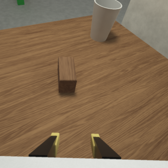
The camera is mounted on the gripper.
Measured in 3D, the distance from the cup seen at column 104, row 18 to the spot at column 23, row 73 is 275 millimetres.
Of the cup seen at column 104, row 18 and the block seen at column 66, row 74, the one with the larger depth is the cup.
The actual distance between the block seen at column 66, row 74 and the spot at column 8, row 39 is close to 249 millimetres.
